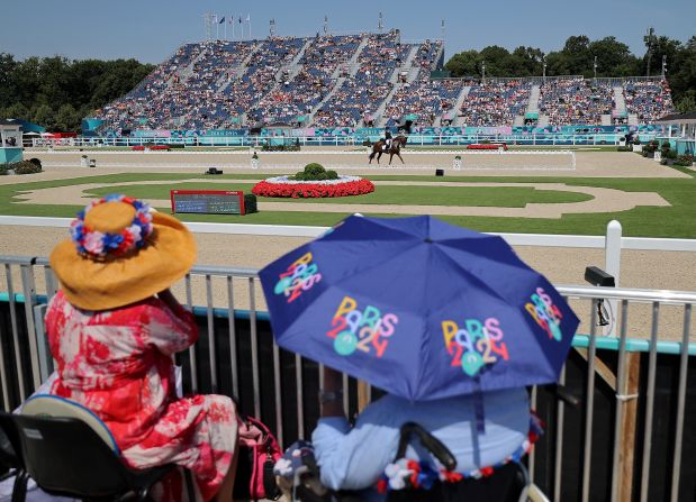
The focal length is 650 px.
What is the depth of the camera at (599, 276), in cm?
525.4
